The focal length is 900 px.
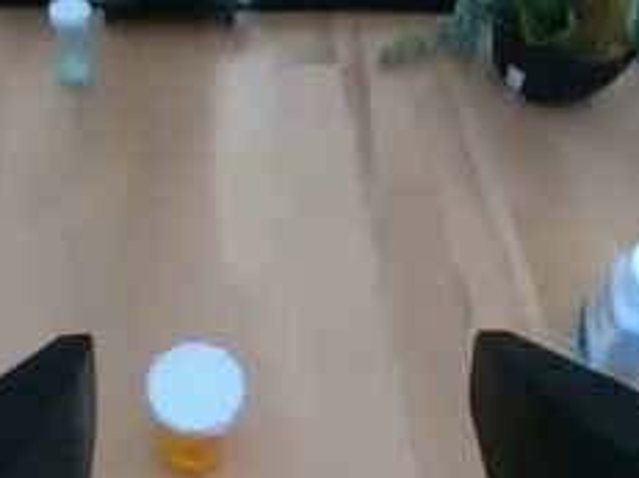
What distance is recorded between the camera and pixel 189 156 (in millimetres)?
583

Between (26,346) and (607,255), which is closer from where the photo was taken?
(26,346)

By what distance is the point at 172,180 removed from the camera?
56.8 centimetres

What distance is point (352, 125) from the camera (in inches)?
24.49

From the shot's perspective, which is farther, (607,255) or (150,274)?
(607,255)

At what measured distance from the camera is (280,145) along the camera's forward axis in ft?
1.975

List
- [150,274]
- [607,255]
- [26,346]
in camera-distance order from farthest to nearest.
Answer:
[607,255], [150,274], [26,346]

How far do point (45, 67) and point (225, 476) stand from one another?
0.323m

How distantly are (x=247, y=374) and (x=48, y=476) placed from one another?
41.9 cm

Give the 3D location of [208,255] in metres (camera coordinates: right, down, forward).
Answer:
(-0.069, 0.010, 0.539)

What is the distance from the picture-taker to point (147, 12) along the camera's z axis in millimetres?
658

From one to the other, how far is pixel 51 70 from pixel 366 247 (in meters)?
0.255

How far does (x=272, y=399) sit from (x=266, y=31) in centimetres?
30.0

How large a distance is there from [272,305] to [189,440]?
0.414 feet

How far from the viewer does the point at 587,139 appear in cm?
64.8

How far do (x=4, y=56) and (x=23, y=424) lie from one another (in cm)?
59.1

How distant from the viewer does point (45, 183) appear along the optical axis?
1.813 feet

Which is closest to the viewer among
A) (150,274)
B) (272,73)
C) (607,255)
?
(150,274)

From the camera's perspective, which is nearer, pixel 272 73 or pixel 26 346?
pixel 26 346

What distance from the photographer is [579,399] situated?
90 millimetres

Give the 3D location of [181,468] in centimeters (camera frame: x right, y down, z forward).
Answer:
(-7.2, 11.7, 45.3)

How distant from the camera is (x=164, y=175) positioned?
57.0cm

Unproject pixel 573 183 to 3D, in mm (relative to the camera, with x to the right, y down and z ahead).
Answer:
(167, -37, 620)
